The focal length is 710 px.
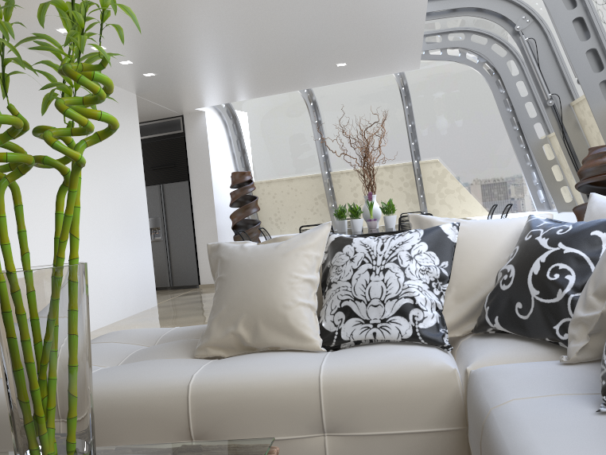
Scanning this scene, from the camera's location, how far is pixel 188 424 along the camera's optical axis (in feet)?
7.90

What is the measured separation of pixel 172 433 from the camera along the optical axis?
95.1 inches

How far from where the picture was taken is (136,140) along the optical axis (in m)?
9.46

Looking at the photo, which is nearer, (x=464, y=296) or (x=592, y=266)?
(x=592, y=266)

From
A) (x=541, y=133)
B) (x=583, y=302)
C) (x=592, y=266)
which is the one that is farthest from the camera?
(x=541, y=133)

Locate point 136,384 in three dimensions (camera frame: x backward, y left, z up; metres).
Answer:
(-2.49, 0.59, -0.55)

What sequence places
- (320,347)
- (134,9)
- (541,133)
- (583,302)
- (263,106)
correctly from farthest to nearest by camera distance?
(263,106) > (541,133) > (134,9) > (320,347) > (583,302)

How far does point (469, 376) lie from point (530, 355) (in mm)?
228

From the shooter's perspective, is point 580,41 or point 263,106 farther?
point 263,106

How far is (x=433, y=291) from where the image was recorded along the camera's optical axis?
268 cm

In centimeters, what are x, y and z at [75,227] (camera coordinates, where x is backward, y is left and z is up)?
(-149, 48, 0)

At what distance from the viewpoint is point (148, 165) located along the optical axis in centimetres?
1203

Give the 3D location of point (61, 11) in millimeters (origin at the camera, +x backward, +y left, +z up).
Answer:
(-1695, 584, 522)

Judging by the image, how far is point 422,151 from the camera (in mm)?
11466

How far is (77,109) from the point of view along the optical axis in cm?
144

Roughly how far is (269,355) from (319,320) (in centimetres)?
27

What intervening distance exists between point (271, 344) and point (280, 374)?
0.30m

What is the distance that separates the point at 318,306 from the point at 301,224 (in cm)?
957

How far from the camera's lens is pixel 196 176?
38.4 feet

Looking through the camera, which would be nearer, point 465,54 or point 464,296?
point 464,296

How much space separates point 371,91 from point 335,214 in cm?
313

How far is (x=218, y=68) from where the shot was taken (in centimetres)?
855

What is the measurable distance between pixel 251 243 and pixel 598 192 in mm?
2409
